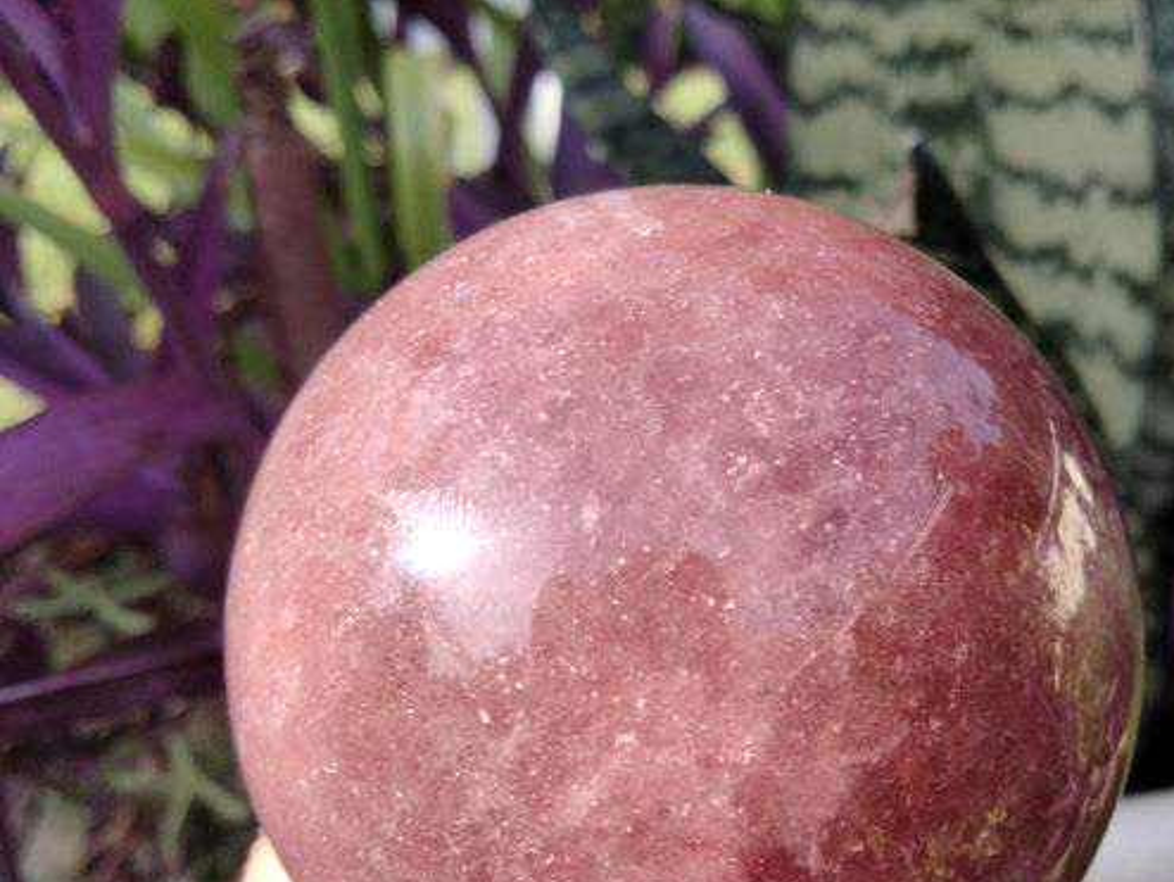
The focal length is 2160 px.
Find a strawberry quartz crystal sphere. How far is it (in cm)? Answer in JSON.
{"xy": [685, 645], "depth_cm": 22.1}
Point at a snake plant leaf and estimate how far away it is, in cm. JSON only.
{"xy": [607, 93], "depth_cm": 33.6}
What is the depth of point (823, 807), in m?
0.223
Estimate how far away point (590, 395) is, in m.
0.226
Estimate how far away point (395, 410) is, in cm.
23.3
